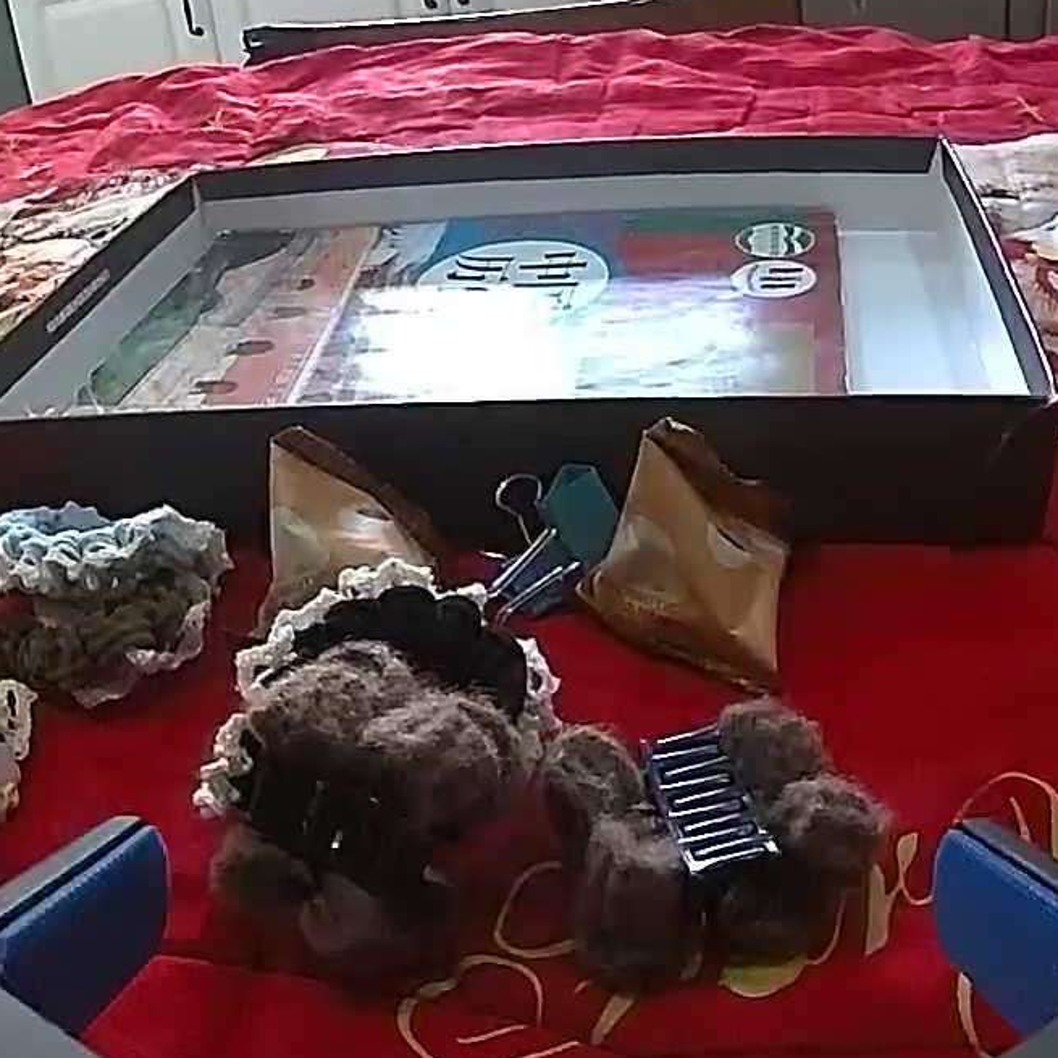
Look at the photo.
Prompt: right or left: where does the brown fuzzy hair clip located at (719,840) have to go to get to the black box located at (906,424)?
1. left 2. right
Response: 2. right

Prompt: With the gripper fingers opening to 0.09 metres, is the brown fuzzy hair clip narrow enough to fit between them?
1. No 2. Yes
Response: 2. Yes

Prompt: Hey, in this wrist-cam shot, is the brown fuzzy hair clip down or up from the black box located at (906,424)?
1. down 2. up
Response: 1. down

